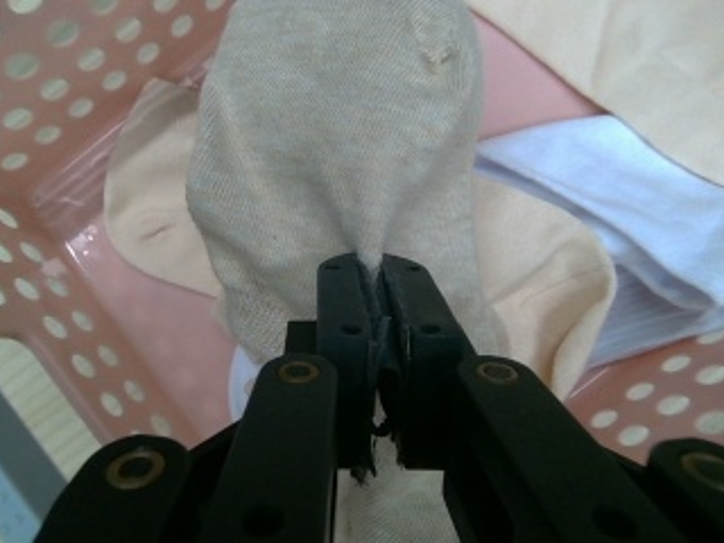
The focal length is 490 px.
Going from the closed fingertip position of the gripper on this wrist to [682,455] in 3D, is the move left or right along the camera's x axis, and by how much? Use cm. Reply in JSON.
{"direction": "right", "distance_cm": 3.7}

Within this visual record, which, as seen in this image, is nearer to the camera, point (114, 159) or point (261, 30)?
point (261, 30)

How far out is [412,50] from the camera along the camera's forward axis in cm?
11.1

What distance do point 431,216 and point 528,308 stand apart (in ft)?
0.19

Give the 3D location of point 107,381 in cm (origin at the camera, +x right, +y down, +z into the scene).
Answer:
(-8.2, 3.5, 15.2)

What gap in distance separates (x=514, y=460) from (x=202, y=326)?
0.486ft

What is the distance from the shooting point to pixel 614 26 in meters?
0.19

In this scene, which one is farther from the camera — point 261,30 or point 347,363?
point 261,30

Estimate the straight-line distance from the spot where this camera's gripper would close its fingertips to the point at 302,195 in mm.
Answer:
32

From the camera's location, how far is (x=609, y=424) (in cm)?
16.4

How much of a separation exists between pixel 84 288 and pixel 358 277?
0.12m

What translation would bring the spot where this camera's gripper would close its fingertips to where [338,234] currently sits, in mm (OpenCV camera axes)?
(-7, -17, 9)

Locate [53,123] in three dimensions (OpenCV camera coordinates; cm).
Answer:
(-10.5, -5.0, 15.8)

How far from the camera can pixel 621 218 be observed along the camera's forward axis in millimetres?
159

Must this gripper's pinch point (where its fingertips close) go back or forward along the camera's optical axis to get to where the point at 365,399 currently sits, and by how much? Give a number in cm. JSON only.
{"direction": "back", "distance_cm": 3.3}

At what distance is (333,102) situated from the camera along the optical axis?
4.50 inches

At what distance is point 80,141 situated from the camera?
0.17 meters

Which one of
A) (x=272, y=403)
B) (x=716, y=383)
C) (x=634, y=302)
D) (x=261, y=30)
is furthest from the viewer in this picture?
(x=634, y=302)

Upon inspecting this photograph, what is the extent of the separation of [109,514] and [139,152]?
0.15 metres

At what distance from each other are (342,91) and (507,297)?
0.09 meters

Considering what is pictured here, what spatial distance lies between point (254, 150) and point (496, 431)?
0.282 feet

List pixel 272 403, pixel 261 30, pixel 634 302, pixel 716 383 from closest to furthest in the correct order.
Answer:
1. pixel 272 403
2. pixel 261 30
3. pixel 716 383
4. pixel 634 302

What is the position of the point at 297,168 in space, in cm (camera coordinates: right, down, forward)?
(-1.6, -2.5, 11.9)

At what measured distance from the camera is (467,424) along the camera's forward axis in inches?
2.82

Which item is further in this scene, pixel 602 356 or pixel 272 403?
pixel 602 356

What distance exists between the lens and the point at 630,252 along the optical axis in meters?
0.16

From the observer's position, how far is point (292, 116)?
0.12 m
